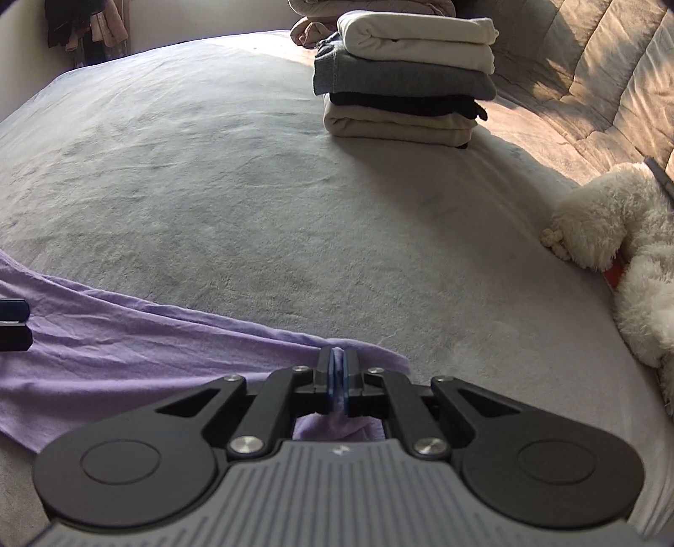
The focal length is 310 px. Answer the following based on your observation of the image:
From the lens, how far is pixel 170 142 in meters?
0.331

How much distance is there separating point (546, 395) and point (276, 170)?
0.297 metres

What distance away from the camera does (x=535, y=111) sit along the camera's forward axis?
1.484 ft

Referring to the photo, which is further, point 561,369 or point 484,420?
point 561,369

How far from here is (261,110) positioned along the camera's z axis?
0.390 meters

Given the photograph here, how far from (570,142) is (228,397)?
1.917 ft

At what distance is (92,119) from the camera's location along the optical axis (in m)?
0.419

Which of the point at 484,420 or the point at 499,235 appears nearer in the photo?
the point at 484,420

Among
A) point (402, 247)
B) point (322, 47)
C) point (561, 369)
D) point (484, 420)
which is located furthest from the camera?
point (322, 47)

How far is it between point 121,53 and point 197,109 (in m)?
2.419

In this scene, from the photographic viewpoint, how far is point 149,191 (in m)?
0.264

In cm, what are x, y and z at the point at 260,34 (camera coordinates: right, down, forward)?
(-32.6, -102.6, 98.5)

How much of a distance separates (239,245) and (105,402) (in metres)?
0.144

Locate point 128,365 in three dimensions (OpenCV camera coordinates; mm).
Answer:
(-126, 51, 152)

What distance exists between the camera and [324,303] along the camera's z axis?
0.197 metres

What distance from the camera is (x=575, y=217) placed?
0.748 feet

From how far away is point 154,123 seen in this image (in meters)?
0.374

